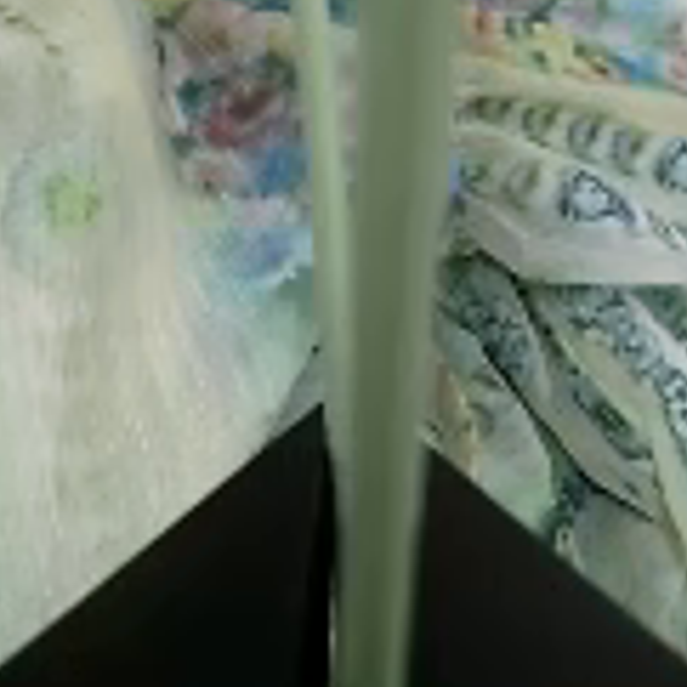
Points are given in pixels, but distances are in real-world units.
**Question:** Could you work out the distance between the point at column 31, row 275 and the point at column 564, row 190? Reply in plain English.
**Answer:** Looks like 11.7 centimetres.

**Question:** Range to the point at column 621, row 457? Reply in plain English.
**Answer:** Depth: 29.1 centimetres.

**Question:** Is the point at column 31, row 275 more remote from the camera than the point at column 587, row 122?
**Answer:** No

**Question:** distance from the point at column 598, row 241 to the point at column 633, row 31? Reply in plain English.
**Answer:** Roughly 6.3 centimetres.

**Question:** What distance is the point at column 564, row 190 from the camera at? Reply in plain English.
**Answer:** Roughly 27.0 centimetres.

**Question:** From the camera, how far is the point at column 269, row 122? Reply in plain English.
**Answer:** Maybe 22.6 centimetres.

